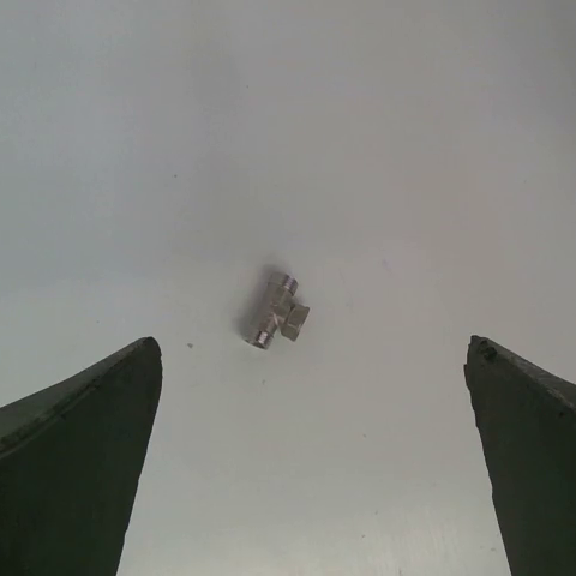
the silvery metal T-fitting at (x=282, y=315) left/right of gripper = left
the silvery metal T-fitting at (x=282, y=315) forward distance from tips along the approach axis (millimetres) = 128
